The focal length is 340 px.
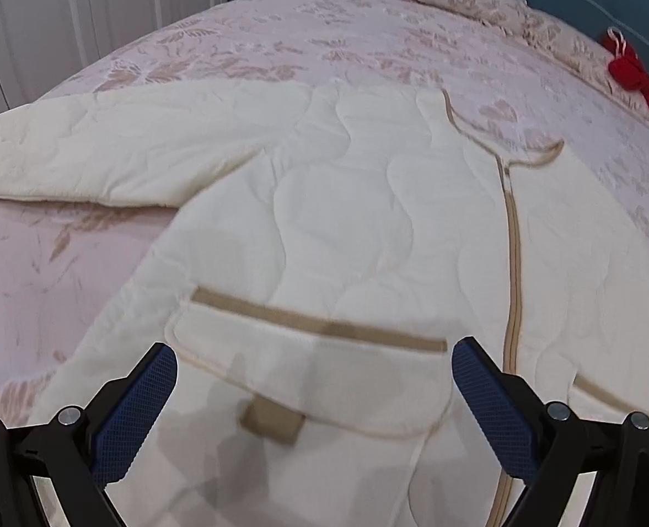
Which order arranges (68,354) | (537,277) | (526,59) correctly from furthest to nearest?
(526,59) > (537,277) > (68,354)

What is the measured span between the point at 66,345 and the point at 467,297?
269mm

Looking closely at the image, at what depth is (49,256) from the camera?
198 millimetres

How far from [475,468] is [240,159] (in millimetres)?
262

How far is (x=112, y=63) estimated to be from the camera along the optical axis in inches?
14.44

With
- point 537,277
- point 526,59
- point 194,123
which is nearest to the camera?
point 537,277

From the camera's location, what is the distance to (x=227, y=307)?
186mm

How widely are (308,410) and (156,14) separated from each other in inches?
58.54

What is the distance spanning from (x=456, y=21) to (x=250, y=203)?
1.04 m

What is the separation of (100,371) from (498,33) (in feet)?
4.25

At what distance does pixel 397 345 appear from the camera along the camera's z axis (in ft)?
0.62

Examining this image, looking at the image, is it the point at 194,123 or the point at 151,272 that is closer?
the point at 151,272

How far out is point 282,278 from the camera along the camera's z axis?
0.668 ft

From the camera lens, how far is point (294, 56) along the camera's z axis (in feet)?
1.43

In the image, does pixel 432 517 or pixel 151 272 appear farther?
pixel 151 272

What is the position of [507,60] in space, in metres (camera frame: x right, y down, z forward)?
(0.468, -0.498, 0.649)

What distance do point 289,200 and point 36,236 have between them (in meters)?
0.22

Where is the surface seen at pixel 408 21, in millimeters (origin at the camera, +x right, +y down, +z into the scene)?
(224, -614, 688)

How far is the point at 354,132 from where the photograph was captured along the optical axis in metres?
0.29

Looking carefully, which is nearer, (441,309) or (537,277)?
(441,309)

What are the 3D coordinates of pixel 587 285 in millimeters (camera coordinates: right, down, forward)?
(231, 24, 232)

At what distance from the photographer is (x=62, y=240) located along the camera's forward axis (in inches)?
8.21

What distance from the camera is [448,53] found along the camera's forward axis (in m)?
0.56
